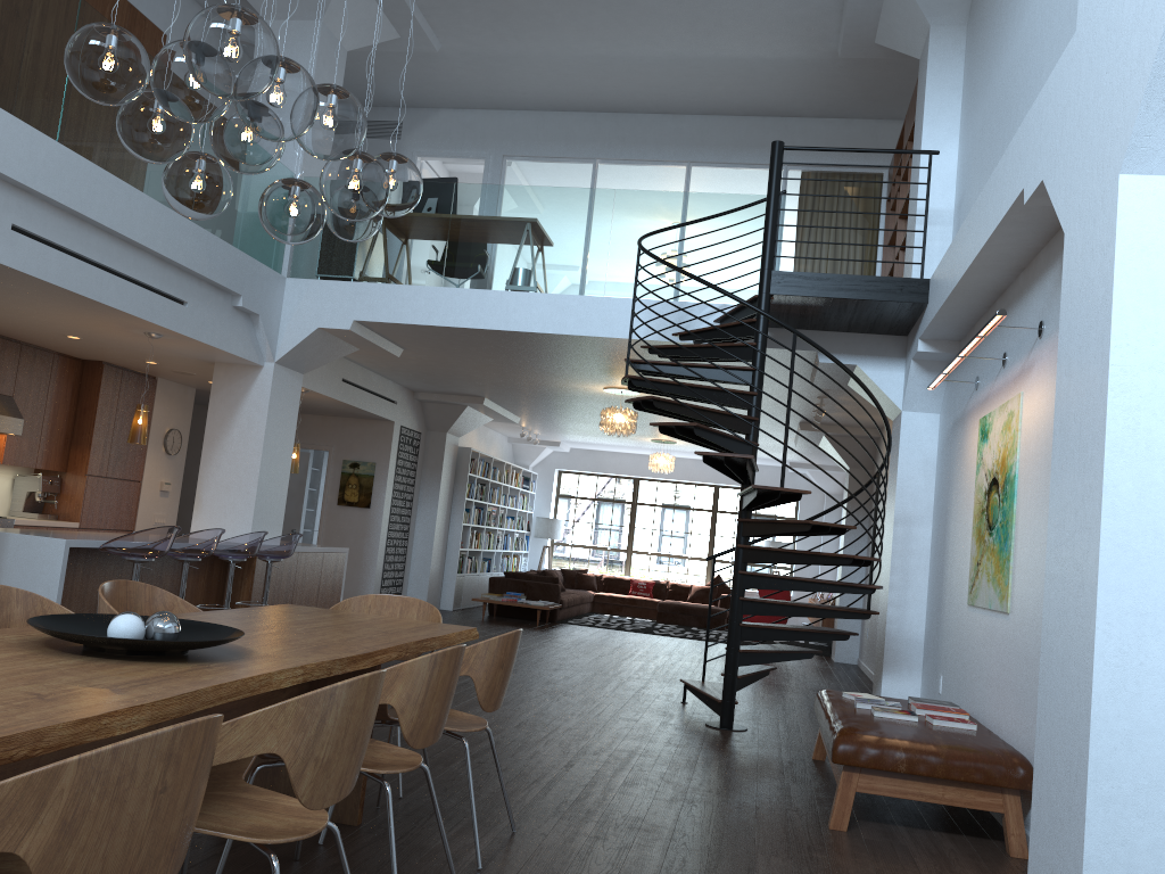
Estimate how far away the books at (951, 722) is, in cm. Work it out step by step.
Opposite edges: (926, 719), (977, 725)
True span ≈ 26.9 cm
Apparent span = √((977 − 926)² + (725 − 719)²) = 51 px
Focal length ≈ 1010 px
Distance from the camera = focal length × true span ÷ apparent span = 1010 × 26.9 ÷ 51 = 532.7 cm
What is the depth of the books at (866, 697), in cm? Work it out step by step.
Opposite edges: (841, 694), (885, 700)
True span ≈ 25.9 cm
Apparent span = √((885 − 841)² + (700 − 694)²) = 44 px
Distance from the camera = focal length × true span ÷ apparent span = 1010 × 25.9 ÷ 44 = 594.5 cm
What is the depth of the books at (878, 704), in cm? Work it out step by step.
Opposite edges: (853, 700), (902, 705)
True span ≈ 27.7 cm
Apparent span = √((902 − 853)² + (705 − 700)²) = 49 px
Distance from the camera = focal length × true span ÷ apparent span = 1010 × 27.7 ÷ 49 = 571.0 cm
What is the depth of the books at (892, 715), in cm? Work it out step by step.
Opposite edges: (871, 710), (918, 720)
True span ≈ 25.3 cm
Apparent span = √((918 − 871)² + (720 − 710)²) = 48 px
Distance from the camera = focal length × true span ÷ apparent span = 1010 × 25.3 ÷ 48 = 532.4 cm
